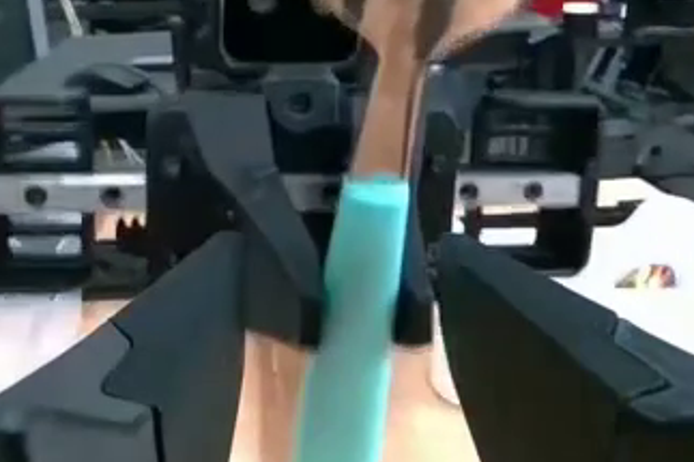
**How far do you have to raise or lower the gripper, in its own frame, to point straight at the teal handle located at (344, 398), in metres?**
You'd move 0.034 metres down.

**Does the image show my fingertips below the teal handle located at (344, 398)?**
No.

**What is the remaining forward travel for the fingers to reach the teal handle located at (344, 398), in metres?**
0.006 metres more.

